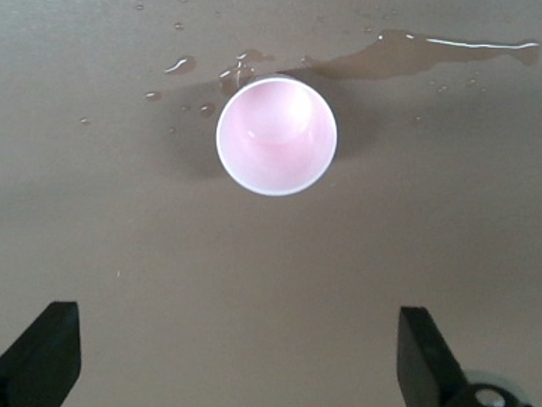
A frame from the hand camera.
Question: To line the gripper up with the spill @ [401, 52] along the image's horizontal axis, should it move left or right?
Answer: right

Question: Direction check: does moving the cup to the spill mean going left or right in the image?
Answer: right

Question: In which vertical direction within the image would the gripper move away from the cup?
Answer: down

